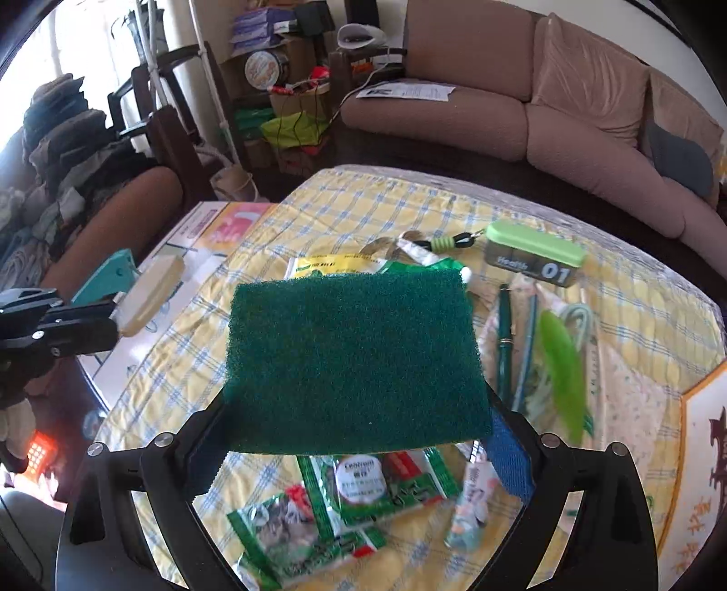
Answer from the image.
Do you think point (x=503, y=262) or point (x=338, y=220) is closer to the camera?
a. point (x=338, y=220)
b. point (x=503, y=262)
b
Given point (x=262, y=260) and point (x=454, y=439), return the one farther from the camera.
a. point (x=262, y=260)
b. point (x=454, y=439)
a
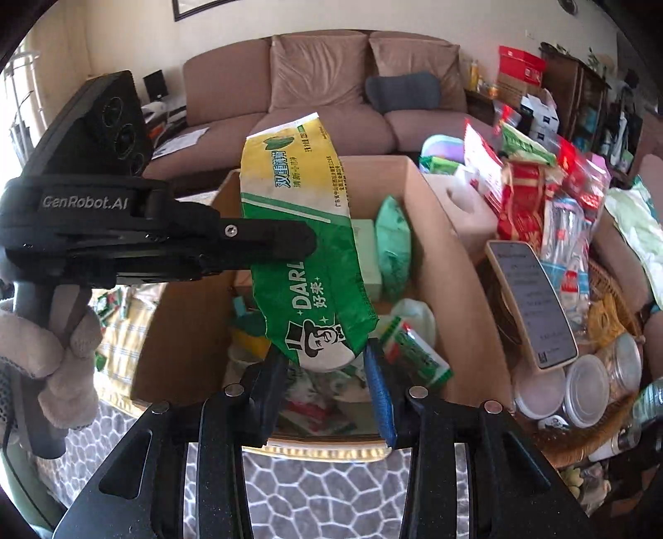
Do you think point (x=444, y=124) or point (x=535, y=311) is closer to the camera?
a. point (x=444, y=124)
b. point (x=535, y=311)
b
Given point (x=466, y=352) and point (x=306, y=305), return the one farther from the camera.
a. point (x=466, y=352)
b. point (x=306, y=305)
a
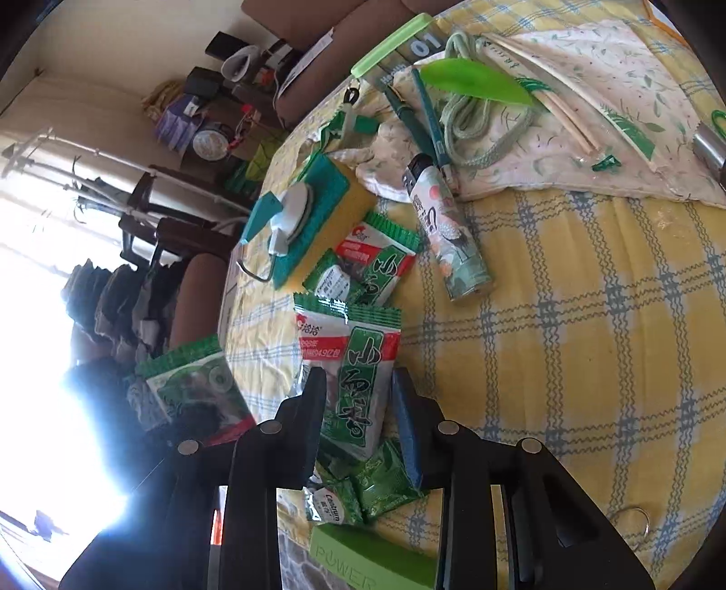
Do you think point (x=419, y=399) or point (x=420, y=149) is closer to the camera?
a. point (x=420, y=149)
b. point (x=419, y=399)
b
Given point (x=469, y=175) and point (x=544, y=370), return the one farther from the camera.
a. point (x=469, y=175)
b. point (x=544, y=370)
a
